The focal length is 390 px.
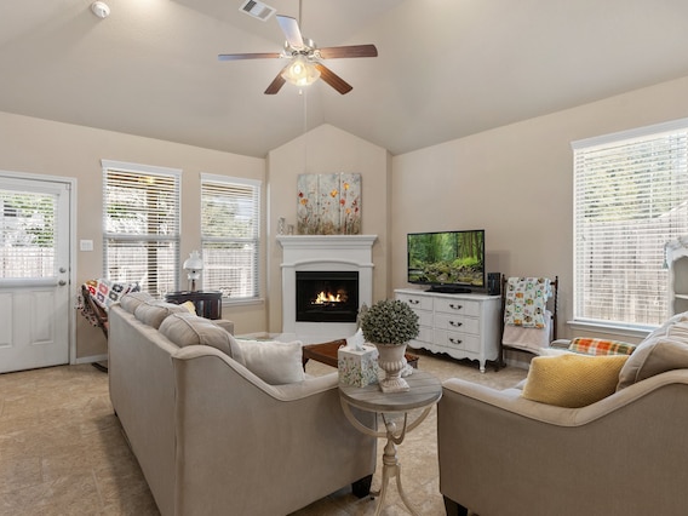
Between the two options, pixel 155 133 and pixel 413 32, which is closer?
pixel 413 32

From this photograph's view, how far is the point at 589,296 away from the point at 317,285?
3265 mm

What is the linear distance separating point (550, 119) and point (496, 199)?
3.17ft

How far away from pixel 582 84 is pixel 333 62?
2.54 m

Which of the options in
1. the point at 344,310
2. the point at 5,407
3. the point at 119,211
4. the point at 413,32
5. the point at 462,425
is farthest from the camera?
the point at 344,310

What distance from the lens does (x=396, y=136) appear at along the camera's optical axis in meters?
5.23

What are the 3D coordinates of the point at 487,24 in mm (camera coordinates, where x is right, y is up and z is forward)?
(1240, 2014, 3408)

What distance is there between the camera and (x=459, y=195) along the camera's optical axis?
4.88 m

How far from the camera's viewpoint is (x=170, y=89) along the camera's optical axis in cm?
430

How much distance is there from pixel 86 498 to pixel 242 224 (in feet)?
13.3

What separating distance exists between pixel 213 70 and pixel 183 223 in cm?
191

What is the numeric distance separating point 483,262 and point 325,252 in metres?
2.14

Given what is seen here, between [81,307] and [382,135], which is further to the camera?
[382,135]

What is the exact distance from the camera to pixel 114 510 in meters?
1.90

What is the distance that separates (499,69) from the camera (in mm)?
3775

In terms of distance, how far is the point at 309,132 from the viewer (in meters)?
5.68

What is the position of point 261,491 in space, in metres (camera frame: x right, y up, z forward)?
(-0.34, -0.96, 1.63)

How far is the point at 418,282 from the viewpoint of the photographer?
5.00m

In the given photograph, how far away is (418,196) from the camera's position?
534 centimetres

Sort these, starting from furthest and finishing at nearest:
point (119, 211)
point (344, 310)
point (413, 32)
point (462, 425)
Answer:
point (344, 310), point (119, 211), point (413, 32), point (462, 425)

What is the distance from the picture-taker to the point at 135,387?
84.9 inches

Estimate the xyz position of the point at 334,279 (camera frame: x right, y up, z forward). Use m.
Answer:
(-0.13, -0.30, 5.54)

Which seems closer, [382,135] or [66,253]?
[66,253]
